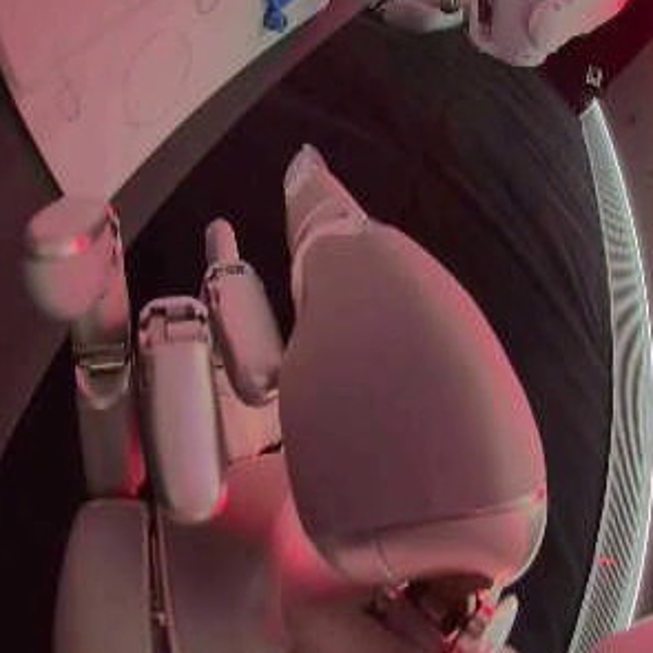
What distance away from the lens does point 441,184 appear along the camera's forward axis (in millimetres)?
961

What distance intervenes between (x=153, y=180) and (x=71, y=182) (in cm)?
11.2

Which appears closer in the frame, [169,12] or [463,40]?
[169,12]

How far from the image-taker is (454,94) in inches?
44.72

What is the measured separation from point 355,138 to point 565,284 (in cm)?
99.4

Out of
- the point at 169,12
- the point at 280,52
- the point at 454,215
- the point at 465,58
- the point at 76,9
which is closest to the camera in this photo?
the point at 76,9

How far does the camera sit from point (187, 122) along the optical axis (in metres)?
0.231

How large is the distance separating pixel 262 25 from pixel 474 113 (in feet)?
4.262

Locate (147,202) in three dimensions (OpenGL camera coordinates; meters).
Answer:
(-0.176, 0.094, -0.247)

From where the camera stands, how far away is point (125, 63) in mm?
121

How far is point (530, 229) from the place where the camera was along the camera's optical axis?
3.382 ft

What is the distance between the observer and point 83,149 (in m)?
0.129

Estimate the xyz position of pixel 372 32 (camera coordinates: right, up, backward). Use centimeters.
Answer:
(23.8, 109.1, -110.0)

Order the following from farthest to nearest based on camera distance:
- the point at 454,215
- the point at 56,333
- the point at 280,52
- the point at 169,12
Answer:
the point at 454,215 > the point at 280,52 > the point at 56,333 > the point at 169,12

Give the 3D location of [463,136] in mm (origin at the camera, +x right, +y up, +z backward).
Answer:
(589, 621, -1066)

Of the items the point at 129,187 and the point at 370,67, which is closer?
the point at 129,187

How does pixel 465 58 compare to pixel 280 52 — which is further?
pixel 465 58

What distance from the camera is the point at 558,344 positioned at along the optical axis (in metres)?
0.940

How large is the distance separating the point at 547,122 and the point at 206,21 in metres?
2.066

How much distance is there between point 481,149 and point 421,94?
0.319 meters

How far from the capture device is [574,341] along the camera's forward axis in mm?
969

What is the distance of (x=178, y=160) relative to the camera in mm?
258

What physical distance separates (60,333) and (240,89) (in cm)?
28.0
